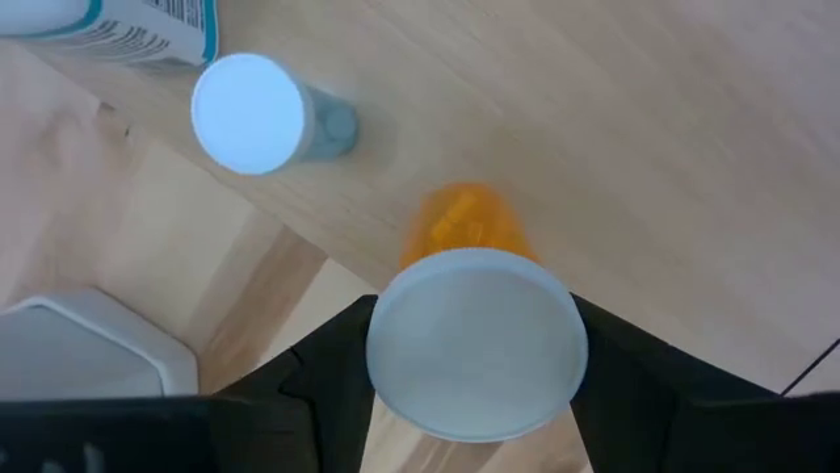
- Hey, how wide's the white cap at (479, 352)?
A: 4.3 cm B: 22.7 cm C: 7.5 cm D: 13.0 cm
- A: 4.3 cm
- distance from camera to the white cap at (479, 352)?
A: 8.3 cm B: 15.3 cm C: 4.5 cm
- A: 8.3 cm
